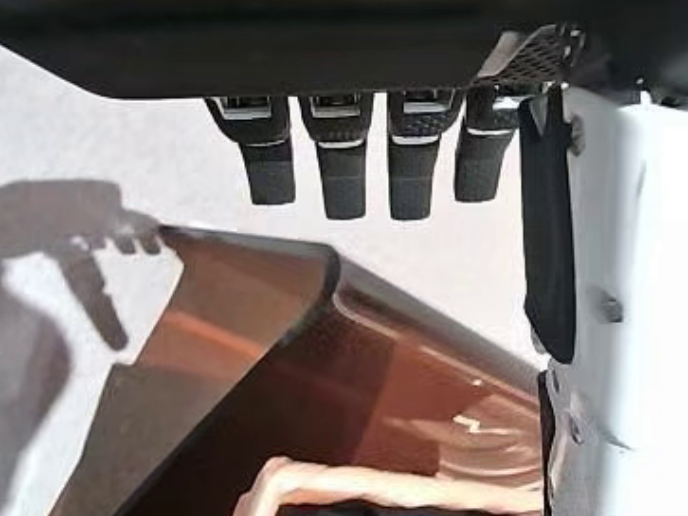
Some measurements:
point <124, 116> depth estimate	513 mm
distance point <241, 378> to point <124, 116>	305 mm
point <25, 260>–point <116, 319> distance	79 mm
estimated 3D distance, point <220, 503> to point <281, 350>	117 mm
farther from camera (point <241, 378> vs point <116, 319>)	point <116, 319>
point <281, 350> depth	287 mm
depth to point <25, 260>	466 mm
